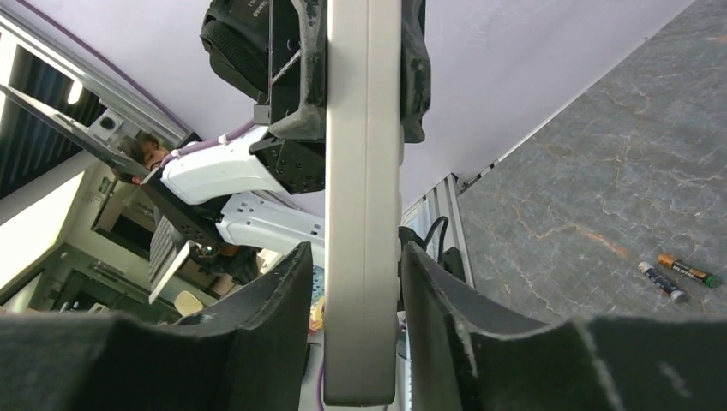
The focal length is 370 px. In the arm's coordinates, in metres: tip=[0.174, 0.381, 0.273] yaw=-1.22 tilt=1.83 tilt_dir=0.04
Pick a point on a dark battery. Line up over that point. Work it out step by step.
Dark battery: at (677, 295)
Where the gripper would land: below the image
Error right in the image ≈ 0.078 m
Error up in the image ≈ 0.096 m
Image right, in the arm's axes = (cos(yaw), sin(yaw)) = (cos(-1.22), sin(-1.22)) = (0.344, -0.939)
Image up, in the arm's axes = (-sin(yaw), cos(yaw)) = (0.939, 0.344)
Move = error right * image right + error up * image up = 0.078 * (0.344, -0.939) + 0.096 * (0.939, 0.344) = (0.117, -0.040) m
Target = tip + move = (0.174, 0.381) + (0.117, -0.040) = (0.291, 0.341) m
Length of the move = sqrt(0.117^2 + (-0.040)^2) = 0.124 m
Already lined up (within 0.02 m)? 0.124 >= 0.02, so no
